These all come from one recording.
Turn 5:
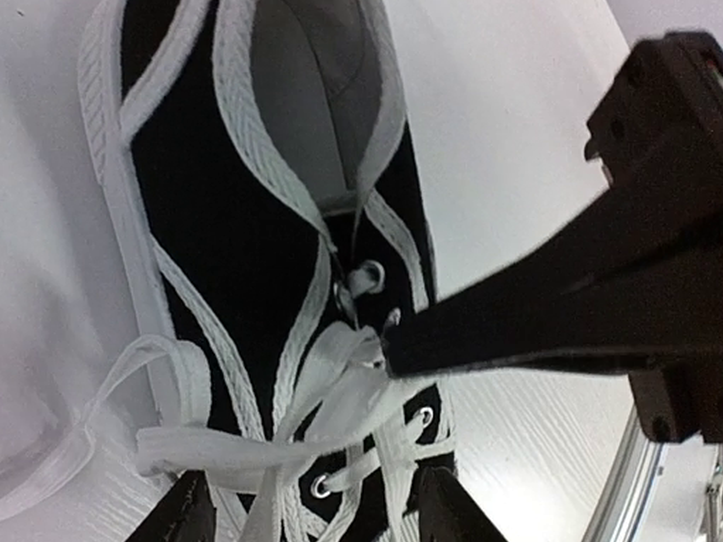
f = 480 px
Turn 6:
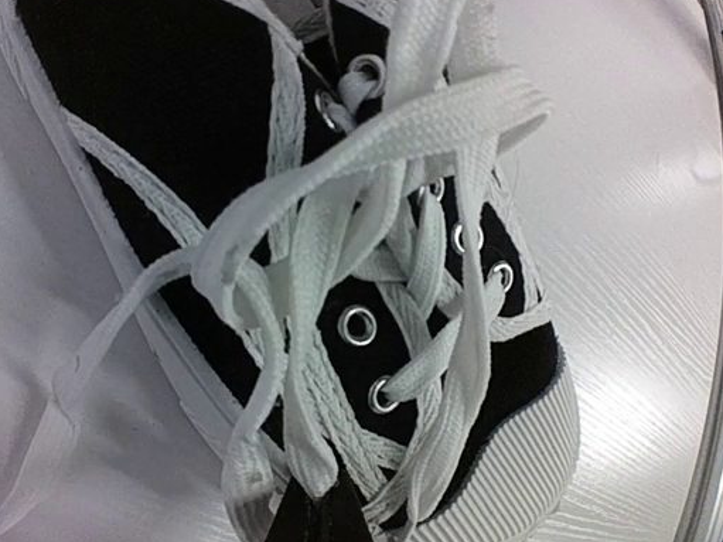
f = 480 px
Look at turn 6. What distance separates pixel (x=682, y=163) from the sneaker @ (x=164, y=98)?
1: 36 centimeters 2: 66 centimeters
1
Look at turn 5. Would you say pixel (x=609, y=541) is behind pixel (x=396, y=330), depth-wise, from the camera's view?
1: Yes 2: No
1
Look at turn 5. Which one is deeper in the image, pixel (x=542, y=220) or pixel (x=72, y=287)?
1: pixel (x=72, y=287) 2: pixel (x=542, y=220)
2
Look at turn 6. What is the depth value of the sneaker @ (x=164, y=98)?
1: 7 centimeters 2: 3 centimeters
1
